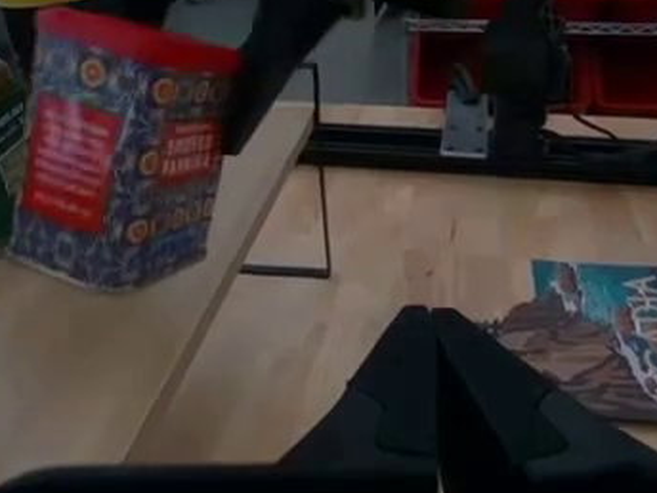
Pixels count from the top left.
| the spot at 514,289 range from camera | 0.479 meters |
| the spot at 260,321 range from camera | 0.482 meters |
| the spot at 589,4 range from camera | 1.758 meters |
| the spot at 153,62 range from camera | 0.185 meters |
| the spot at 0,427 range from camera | 0.218 meters |
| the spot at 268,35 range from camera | 0.221 meters |
